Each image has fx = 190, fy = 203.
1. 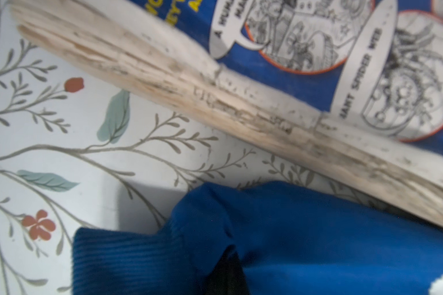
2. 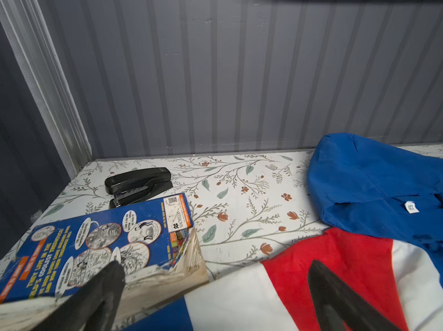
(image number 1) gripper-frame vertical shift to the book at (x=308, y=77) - 8.0 centimetres up
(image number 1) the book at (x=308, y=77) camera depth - 6.3 centimetres
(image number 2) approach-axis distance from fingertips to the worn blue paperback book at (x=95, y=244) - 9.2 centimetres
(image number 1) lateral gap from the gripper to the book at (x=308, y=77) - 2.7 centimetres right
